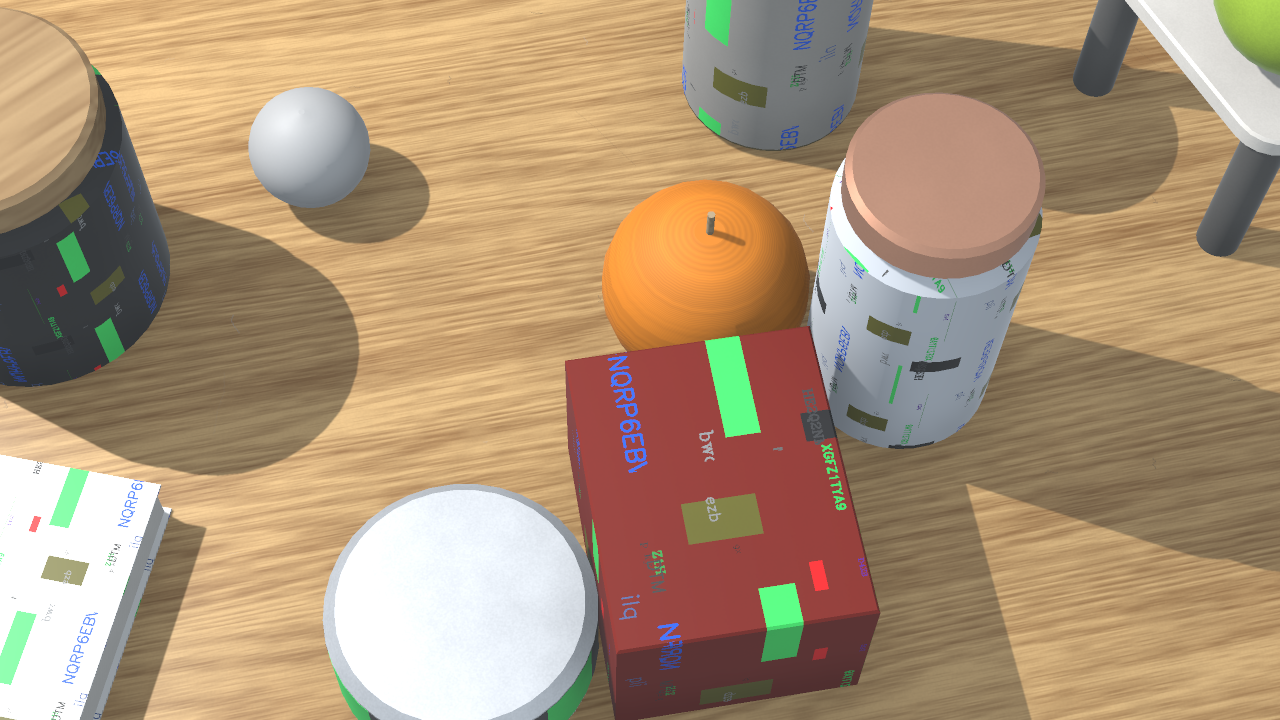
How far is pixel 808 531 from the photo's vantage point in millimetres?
593

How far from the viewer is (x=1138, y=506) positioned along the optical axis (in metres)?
0.668

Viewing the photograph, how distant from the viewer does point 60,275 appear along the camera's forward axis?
62.9cm

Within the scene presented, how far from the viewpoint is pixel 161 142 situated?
73.4cm

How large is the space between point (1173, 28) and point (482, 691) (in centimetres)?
32.3

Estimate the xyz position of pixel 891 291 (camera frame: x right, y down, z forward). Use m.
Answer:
(0.074, -0.020, 0.588)

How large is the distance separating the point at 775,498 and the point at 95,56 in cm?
33.1

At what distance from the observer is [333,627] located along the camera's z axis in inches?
23.87

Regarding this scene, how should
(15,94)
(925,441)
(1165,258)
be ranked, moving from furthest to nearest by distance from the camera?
(1165,258)
(925,441)
(15,94)

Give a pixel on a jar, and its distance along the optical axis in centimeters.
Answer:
(923,265), 57.5 centimeters

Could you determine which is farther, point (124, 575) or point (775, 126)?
point (775, 126)

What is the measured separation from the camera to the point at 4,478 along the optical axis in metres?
0.645

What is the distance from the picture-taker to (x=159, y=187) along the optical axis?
72.4 cm

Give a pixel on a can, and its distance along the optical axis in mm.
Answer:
(462, 610), 609 mm

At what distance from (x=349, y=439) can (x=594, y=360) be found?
10.5 centimetres

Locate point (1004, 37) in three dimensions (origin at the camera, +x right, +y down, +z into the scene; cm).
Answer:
(14.0, -12.4, 76.4)

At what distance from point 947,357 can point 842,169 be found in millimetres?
68

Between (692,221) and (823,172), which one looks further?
(823,172)

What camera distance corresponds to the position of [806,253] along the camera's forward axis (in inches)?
28.15
